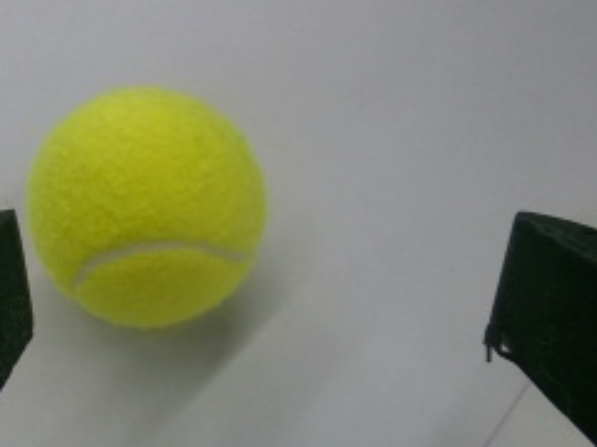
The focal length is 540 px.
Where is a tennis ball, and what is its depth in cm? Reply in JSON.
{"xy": [143, 178], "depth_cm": 12.3}
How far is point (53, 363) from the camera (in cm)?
16.2
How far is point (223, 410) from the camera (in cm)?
16.0
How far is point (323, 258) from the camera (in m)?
0.190
